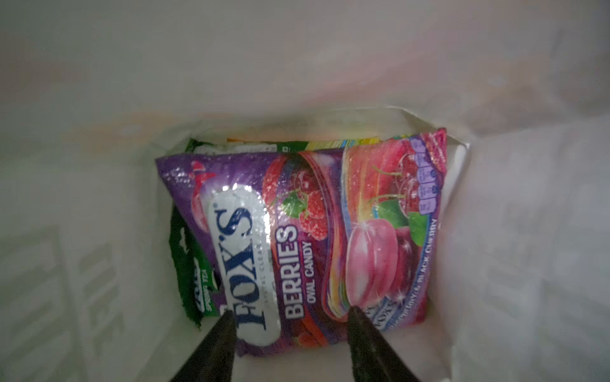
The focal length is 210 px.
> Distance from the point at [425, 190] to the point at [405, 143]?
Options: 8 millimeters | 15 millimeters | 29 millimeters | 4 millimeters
29 millimeters
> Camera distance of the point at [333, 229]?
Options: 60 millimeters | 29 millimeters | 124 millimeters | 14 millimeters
124 millimeters
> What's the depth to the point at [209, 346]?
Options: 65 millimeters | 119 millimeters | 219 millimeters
65 millimeters
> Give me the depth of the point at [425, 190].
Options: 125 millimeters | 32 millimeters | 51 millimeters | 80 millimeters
125 millimeters
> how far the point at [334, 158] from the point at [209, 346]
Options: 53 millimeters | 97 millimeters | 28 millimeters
97 millimeters
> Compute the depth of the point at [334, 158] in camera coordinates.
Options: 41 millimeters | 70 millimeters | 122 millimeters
122 millimeters
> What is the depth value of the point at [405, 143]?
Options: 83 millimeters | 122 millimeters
122 millimeters
